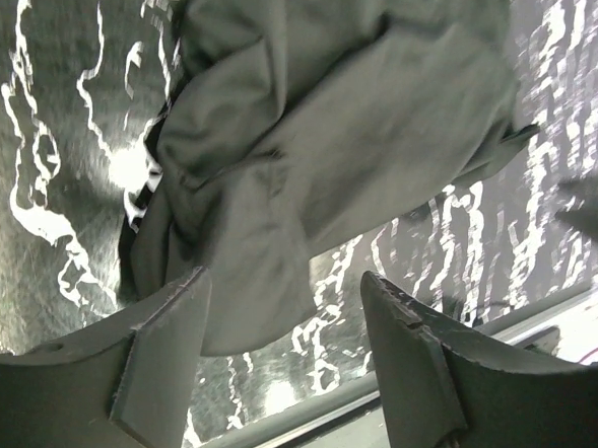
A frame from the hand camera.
Which has the lower depth value, pixel x=91, y=68 or pixel x=576, y=177? -> pixel x=91, y=68
Say how far pixel x=499, y=446 is from pixel x=193, y=125. (Unit: cm) Round it. Leave out the unit. -> 23
What is the distance between the camera and pixel x=499, y=446 (cm)? Round it. Leave out the unit. -> 6
What's the distance between pixel x=349, y=315 and pixel x=91, y=68 (cm)? Round it. Leave out the unit. -> 27
Depth reading at pixel x=349, y=315 (cm)? Round it. Leave out the unit. -> 35
